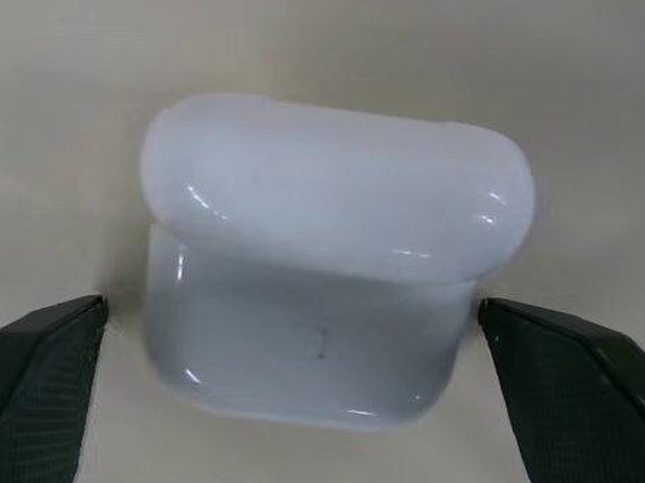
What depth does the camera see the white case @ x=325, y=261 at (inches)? 2.9 in
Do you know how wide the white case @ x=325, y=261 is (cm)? 5.1 cm
